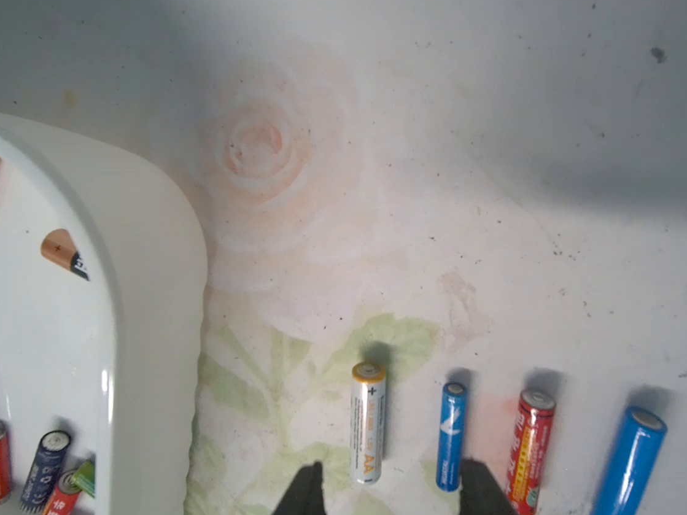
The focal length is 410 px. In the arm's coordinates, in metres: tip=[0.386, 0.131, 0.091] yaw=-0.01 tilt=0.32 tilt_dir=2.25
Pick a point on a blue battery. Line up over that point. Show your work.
Blue battery: pixel (643, 429)
Spot straight below the gripper: (421, 329)
Gap right in the image ≈ 0.082 m
Gap up in the image ≈ -0.023 m
Image right, in the arm's axes = (cos(yaw), sin(yaw)) = (cos(-0.01), sin(-0.01)) = (1.000, -0.010)
Image up, in the arm's axes = (-sin(yaw), cos(yaw)) = (0.010, 1.000)
Move = gap right × image right + gap up × image up = 0.082 × (1.000, -0.010) + (-0.023) × (0.010, 1.000) = (0.082, -0.024) m
Goal = tip + move = (0.386, 0.131) + (0.082, -0.024) = (0.468, 0.107) m
Distance to move = √(0.082² + (-0.024)²) = 0.085 m
Lined up to begin with (within 0.02 m)? 0.085 ≥ 0.02, so no
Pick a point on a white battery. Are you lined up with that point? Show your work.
White battery: pixel (369, 386)
Spot straight below the gripper: (421, 329)
Gap right in the image ≈ -0.020 m
Gap up in the image ≈ -0.020 m
Image right, in the arm's axes = (cos(yaw), sin(yaw)) = (cos(-0.01), sin(-0.01)) = (1.000, -0.010)
Image up, in the arm's axes = (-sin(yaw), cos(yaw)) = (0.010, 1.000)
Move = gap right × image right + gap up × image up = -0.020 × (1.000, -0.010) + (-0.020) × (0.010, 1.000) = (-0.020, -0.020) m
Goal = tip + move = (0.386, 0.131) + (-0.020, -0.020) = (0.366, 0.111) m
Distance to move = √((-0.020)² + (-0.020)²) = 0.028 m
Lined up (within 0.02 m)? 0.028 ≥ 0.02, so no
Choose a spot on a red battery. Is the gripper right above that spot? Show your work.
Red battery: pixel (537, 404)
Spot straight below the gripper: (421, 329)
Gap right in the image ≈ 0.046 m
Gap up in the image ≈ -0.021 m
Image right, in the arm's axes = (cos(yaw), sin(yaw)) = (cos(-0.01), sin(-0.01)) = (1.000, -0.010)
Image up, in the arm's axes = (-sin(yaw), cos(yaw)) = (0.010, 1.000)
Move = gap right × image right + gap up × image up = 0.046 × (1.000, -0.010) + (-0.021) × (0.010, 1.000) = (0.046, -0.021) m
Goal = tip + move = (0.386, 0.131) + (0.046, -0.021) = (0.432, 0.110) m
Distance to move = √(0.046² + (-0.021)²) = 0.051 m
Lined up (within 0.02 m)? 0.051 ≥ 0.02, so no
